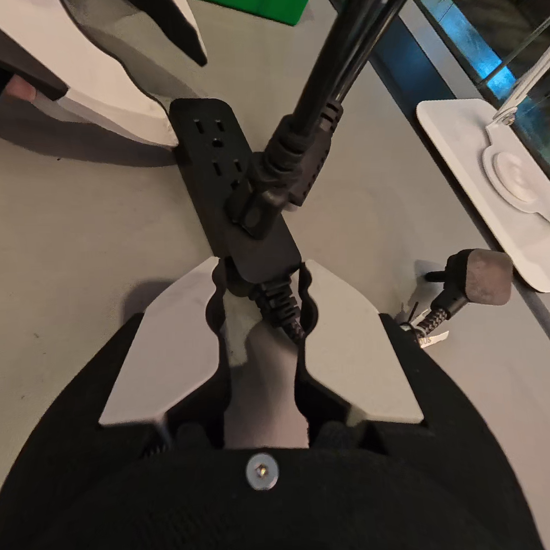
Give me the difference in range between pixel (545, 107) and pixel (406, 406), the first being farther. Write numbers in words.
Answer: Two thousand six hundred sixty-seven millimetres.
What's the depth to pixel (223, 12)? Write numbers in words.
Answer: Two hundred forty-one millimetres.
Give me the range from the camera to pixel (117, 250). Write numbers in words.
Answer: One hundred forty millimetres.
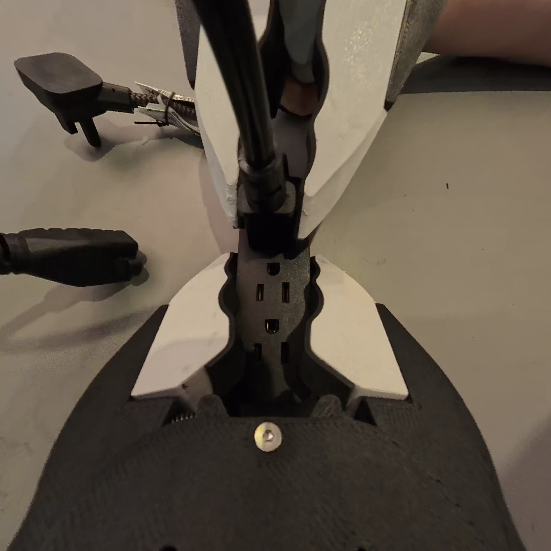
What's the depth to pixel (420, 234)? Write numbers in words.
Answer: One hundred fifty-five millimetres.
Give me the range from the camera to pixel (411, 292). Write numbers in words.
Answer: One hundred forty-five millimetres.
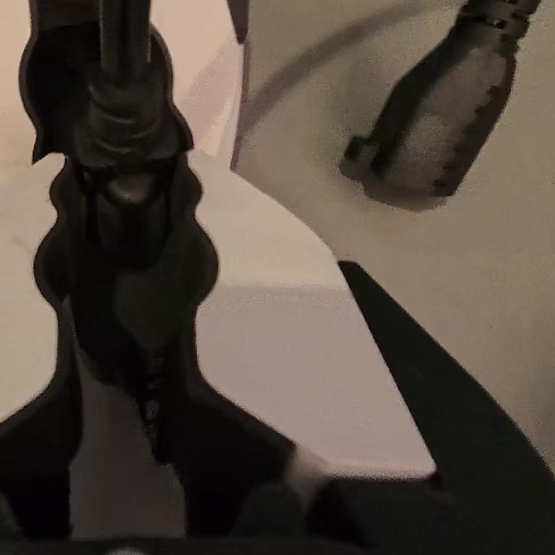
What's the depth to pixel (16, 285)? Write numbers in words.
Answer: Eighty-three millimetres.
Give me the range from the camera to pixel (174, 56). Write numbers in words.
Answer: One hundred forty-eight millimetres.
